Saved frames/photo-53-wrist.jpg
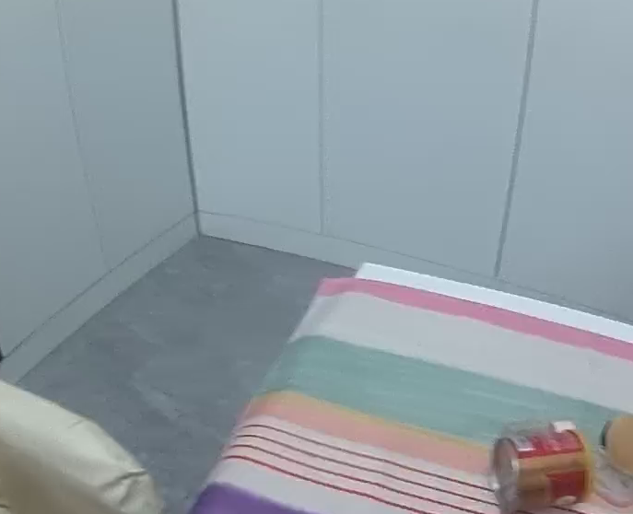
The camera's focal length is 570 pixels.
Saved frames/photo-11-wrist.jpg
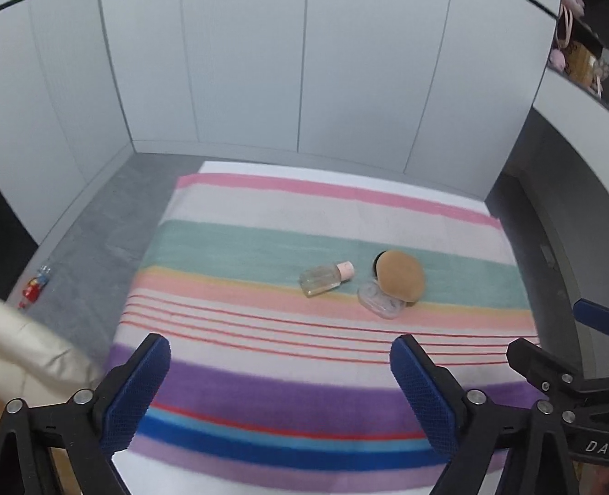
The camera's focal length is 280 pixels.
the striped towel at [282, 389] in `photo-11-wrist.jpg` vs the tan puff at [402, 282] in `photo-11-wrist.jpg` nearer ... the striped towel
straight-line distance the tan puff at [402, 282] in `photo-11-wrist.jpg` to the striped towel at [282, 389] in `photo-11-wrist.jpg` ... 17.1 cm
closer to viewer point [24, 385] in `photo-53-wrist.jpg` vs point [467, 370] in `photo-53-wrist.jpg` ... point [467, 370] in `photo-53-wrist.jpg`
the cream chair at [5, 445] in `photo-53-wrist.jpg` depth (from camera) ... 36.3 cm
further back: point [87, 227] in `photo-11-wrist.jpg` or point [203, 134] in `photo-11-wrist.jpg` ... point [203, 134] in `photo-11-wrist.jpg`
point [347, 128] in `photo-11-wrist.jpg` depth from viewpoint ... 102.8 cm
